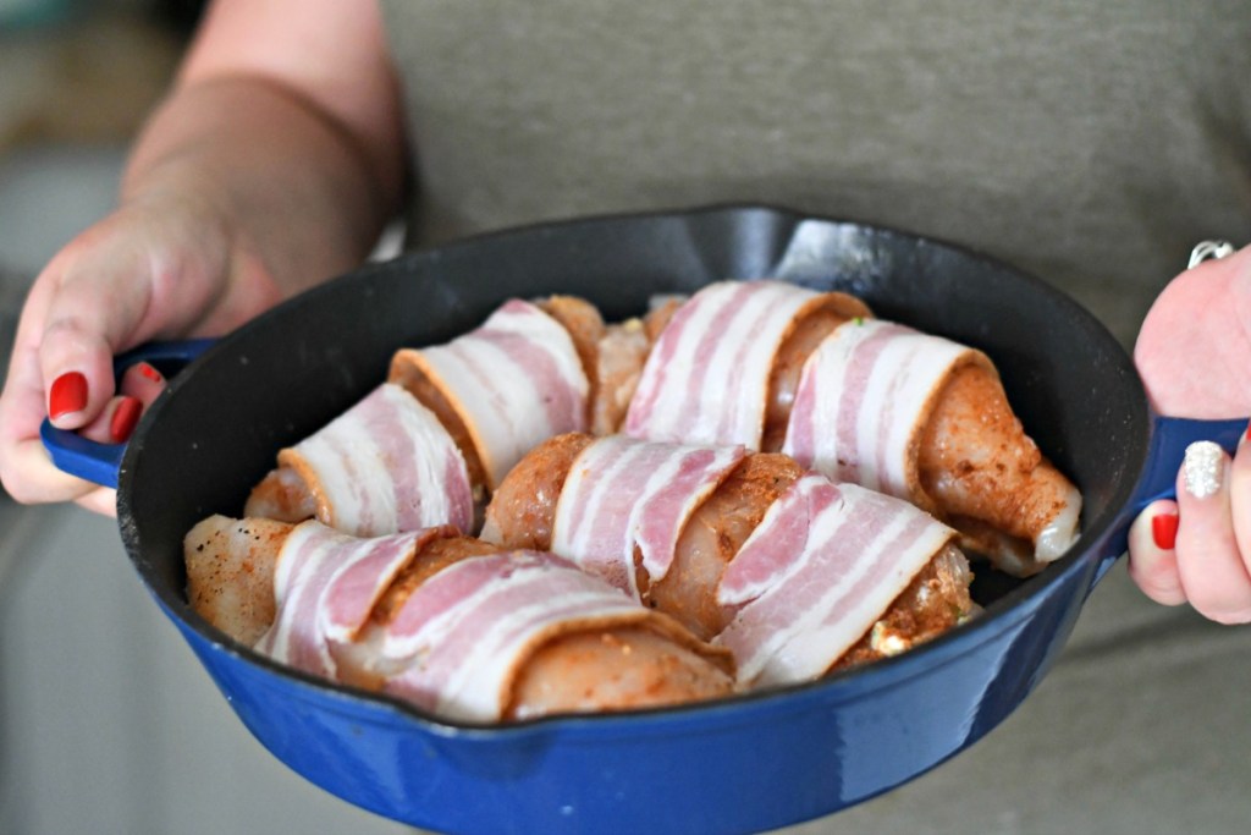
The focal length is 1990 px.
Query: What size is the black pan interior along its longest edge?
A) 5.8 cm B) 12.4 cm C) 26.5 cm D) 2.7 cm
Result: C) 26.5 cm
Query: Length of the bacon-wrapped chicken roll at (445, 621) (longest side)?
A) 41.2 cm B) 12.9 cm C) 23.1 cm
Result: B) 12.9 cm
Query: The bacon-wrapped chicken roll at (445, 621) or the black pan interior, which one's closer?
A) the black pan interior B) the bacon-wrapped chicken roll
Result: B) the bacon-wrapped chicken roll
